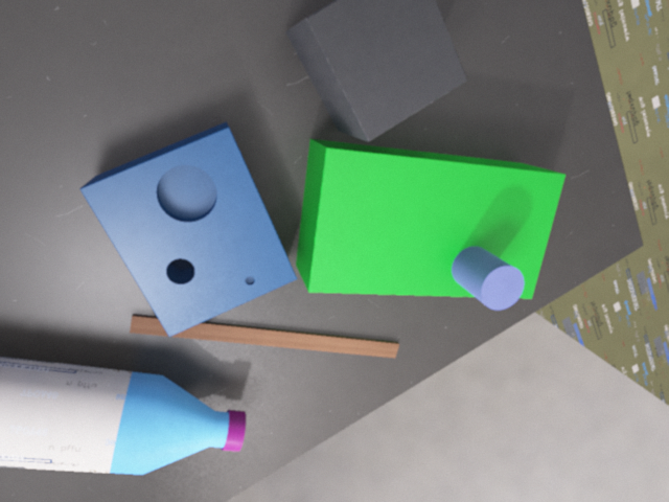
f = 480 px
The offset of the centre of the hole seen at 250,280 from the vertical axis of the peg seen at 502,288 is 0.162 m.
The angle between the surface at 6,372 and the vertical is 11°.
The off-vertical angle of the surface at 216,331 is 88°.
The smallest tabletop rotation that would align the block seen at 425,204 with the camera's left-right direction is 8°.
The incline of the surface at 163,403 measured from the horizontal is 66°.
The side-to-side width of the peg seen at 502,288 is 0.032 m.
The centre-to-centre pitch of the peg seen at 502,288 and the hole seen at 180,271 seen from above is 0.207 m.
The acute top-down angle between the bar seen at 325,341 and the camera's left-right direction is 14°.
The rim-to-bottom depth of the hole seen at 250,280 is 0.003 m.
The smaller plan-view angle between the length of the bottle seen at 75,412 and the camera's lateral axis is 17°.
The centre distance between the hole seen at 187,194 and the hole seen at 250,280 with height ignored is 0.072 m.
